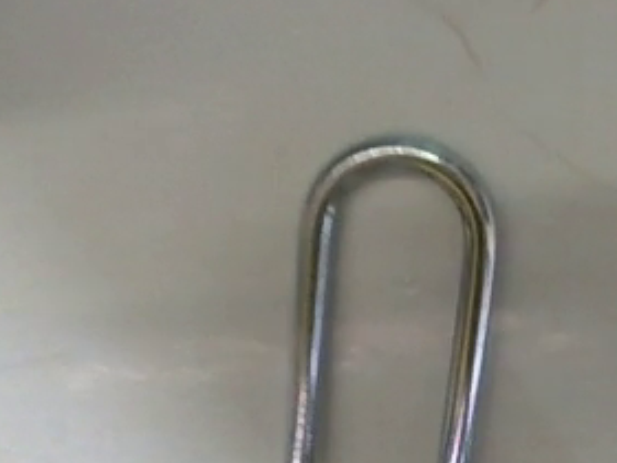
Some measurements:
If I'm looking through this camera, how far away is the spot at pixel (342, 389)?
A. 0.079 m B. 0.118 m

B

The spot at pixel (36, 349) is how far from the camera?
A. 0.268 m B. 0.126 m

B

Distance of the spot at pixel (344, 272) from the lens?
A. 0.181 m B. 0.111 m

B

What is the distance between the camera and the spot at pixel (283, 448)?
A. 0.017 m B. 0.063 m C. 0.123 m D. 0.033 m

C

I'm wondering how far the spot at pixel (342, 389) is from the spot at pixel (587, 378).
A. 0.257 m B. 0.065 m C. 0.033 m D. 0.130 m

C

How far away does the spot at pixel (336, 413) sit from the point where this was shot?
A. 0.038 m B. 0.119 m C. 0.067 m

B

What distance is the spot at pixel (499, 283) from the camera at?
A. 0.107 m B. 0.590 m C. 0.334 m D. 0.189 m

A

